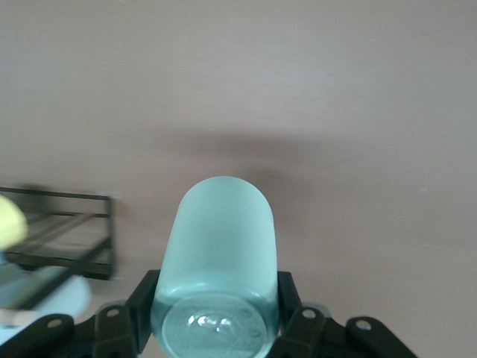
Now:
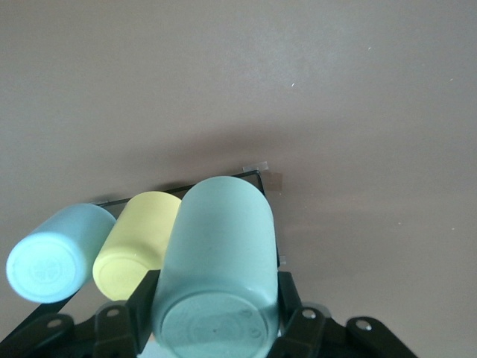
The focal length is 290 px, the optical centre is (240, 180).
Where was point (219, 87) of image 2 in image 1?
[88, 121]
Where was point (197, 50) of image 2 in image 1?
[76, 87]
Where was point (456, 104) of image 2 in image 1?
[273, 193]
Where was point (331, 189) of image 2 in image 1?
[164, 230]
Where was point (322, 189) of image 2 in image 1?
[156, 228]
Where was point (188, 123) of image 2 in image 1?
[58, 141]
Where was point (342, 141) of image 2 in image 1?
[178, 194]
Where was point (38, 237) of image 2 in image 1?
out of view
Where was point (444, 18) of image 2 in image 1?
[272, 124]
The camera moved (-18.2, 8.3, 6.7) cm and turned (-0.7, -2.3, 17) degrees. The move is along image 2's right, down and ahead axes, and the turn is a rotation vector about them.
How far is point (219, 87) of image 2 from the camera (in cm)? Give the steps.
Match in image 1: (88, 121)
Lens distortion: small
With the camera's turn undone = (88, 121) rotated by (0.7, 2.3, -17) degrees = (91, 163)
Shift in x = 91 - 219 = -128 px
Pixels from centre = 91 - 240 = -149 px
Depth = (focal length * move right - pixels from centre * move ahead) / shift = (290 * (-18.2) - (-149) * 6.7) / (-128) = (-5278 - (-998.3)) / (-128) = -4279.7 / (-128) = 33.4 cm
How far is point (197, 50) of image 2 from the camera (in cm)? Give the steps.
Match in image 1: (76, 87)
Lens distortion: small
With the camera's turn undone = (76, 87) rotated by (0.7, 2.3, -17) degrees = (71, 135)
Shift in x = 71 - 197 = -126 px
Pixels from centre = 71 - 240 = -169 px
Depth = (focal length * move right - pixels from centre * move ahead) / shift = (290 * (-18.2) - (-169) * 6.7) / (-126) = (-5278 - (-1132.3)) / (-126) = -4145.7 / (-126) = 32.9 cm
